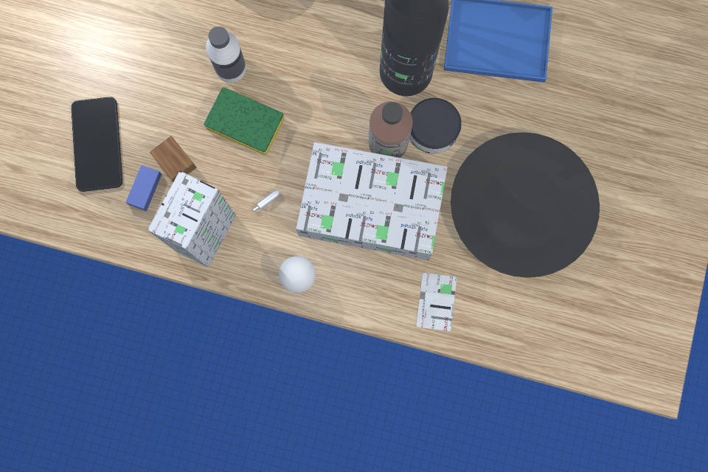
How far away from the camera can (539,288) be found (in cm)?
126.7

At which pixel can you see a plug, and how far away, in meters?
(267,200), 1.281 meters

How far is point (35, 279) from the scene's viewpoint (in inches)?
75.39

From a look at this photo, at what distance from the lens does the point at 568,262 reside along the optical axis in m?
1.250

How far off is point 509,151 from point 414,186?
176 mm

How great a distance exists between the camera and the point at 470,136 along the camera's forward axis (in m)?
1.313

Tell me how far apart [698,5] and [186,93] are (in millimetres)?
866

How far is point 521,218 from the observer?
4.211ft

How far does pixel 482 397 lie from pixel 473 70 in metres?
0.849

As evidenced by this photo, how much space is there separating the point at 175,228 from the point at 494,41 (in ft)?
2.022

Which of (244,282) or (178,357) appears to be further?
(178,357)

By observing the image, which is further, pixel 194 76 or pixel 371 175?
pixel 194 76

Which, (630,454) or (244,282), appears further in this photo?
(630,454)

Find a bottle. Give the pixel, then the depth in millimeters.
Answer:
(226, 54), 1236 millimeters

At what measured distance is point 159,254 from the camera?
1.278 meters

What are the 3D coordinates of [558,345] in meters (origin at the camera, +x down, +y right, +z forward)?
(0.170, 0.317, 1.251)

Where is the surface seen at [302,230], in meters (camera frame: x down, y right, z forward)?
(-0.008, -0.079, 1.227)

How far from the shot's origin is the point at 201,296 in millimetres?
1907

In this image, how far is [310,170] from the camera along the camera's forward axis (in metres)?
1.241
